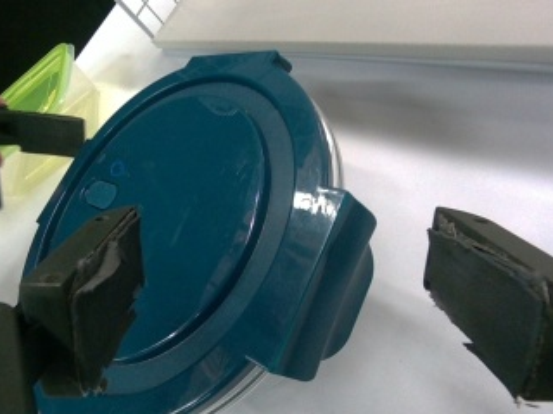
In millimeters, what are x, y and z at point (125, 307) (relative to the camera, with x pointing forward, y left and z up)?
(79, 33, -22)

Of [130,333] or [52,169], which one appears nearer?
[130,333]

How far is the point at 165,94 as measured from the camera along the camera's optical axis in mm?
169

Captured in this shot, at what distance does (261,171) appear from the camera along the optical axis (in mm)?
117

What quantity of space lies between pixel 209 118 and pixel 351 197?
0.069 metres

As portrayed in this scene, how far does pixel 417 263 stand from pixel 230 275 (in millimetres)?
84

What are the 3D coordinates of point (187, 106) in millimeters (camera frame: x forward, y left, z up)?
(153, 37, 42)

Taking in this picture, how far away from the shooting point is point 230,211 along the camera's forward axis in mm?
116

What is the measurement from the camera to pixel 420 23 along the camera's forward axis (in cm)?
18.5

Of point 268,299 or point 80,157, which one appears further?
point 80,157

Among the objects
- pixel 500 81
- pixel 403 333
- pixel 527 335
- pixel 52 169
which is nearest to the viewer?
pixel 527 335

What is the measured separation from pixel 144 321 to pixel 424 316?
0.100 meters

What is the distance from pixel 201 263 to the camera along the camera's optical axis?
0.112 m

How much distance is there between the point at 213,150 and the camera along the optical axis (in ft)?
0.437

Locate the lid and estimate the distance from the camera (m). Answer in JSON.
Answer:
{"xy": [180, 214], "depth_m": 0.126}

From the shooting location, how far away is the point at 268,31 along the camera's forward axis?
0.243m

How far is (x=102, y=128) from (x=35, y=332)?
141mm

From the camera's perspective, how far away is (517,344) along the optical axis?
0.228ft
